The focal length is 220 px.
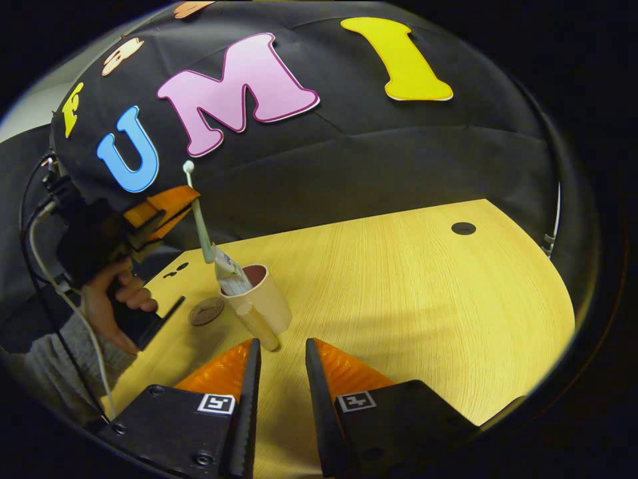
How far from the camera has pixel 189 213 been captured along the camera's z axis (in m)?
0.628

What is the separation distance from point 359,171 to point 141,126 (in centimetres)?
62.6

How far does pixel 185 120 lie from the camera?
1.242 feet

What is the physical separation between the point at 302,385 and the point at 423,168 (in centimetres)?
50.6

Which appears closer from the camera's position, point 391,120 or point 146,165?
point 391,120

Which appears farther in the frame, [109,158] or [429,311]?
[109,158]

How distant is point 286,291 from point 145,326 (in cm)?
24.5

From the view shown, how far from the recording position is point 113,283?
13.8 centimetres

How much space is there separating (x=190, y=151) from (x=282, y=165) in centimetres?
25.5

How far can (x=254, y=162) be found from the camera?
467 millimetres

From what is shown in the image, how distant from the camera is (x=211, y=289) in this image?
0.441 m

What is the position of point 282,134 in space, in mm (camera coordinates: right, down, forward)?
(-70, -262, 415)

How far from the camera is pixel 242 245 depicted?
63.9cm

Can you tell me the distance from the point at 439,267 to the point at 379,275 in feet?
0.332

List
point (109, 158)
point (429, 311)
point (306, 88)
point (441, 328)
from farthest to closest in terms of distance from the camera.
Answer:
point (109, 158) > point (306, 88) > point (429, 311) > point (441, 328)

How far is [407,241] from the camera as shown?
38.9 cm

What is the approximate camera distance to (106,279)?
126 millimetres

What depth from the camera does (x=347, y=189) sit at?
0.500 meters

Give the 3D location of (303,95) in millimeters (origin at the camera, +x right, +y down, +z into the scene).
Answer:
(-13, -337, 348)

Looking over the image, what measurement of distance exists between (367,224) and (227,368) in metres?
0.464

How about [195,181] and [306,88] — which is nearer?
[306,88]

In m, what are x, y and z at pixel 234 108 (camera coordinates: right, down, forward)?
(-0.169, -0.339, 0.368)

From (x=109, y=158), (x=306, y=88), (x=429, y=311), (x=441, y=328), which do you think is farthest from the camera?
(x=109, y=158)
